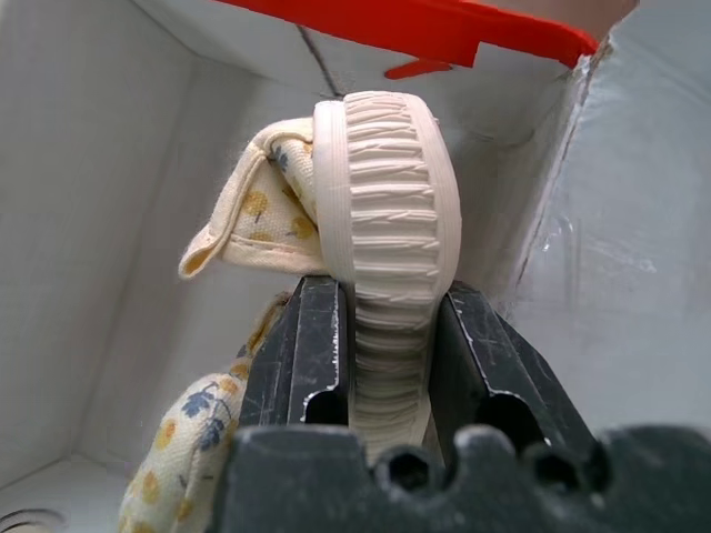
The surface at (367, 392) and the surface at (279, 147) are 5.1 cm apart.
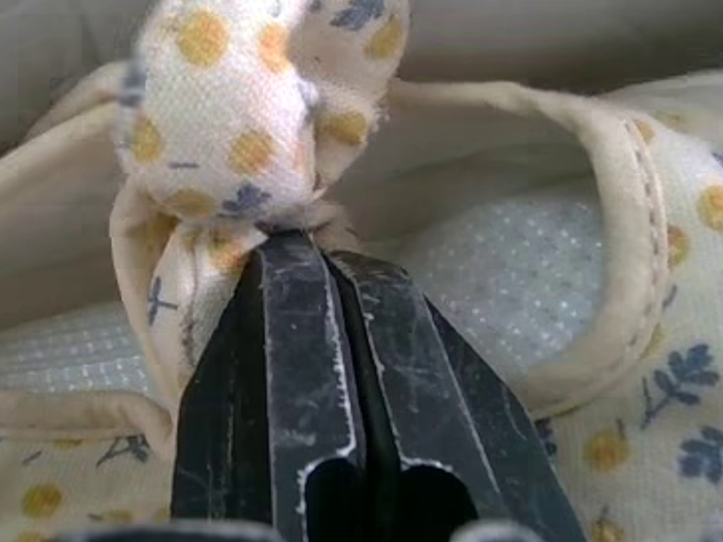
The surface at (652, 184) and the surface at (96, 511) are 8.5 cm apart.
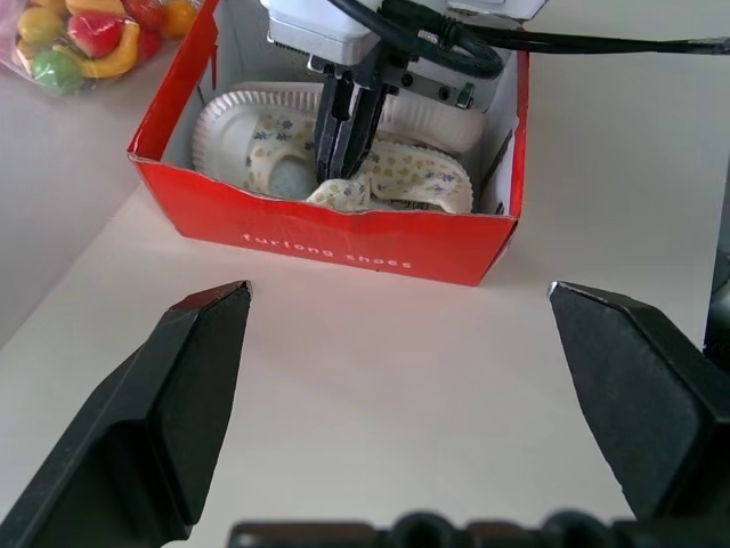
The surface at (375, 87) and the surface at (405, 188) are 6.3 cm apart.
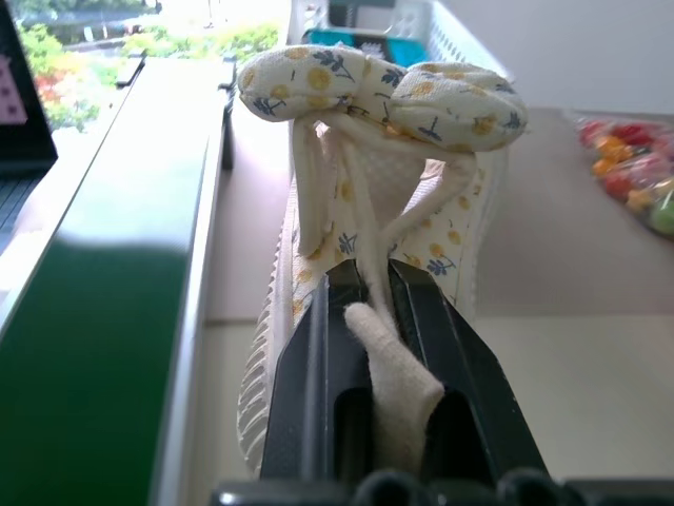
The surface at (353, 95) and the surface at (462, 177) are 3.8 cm apart.
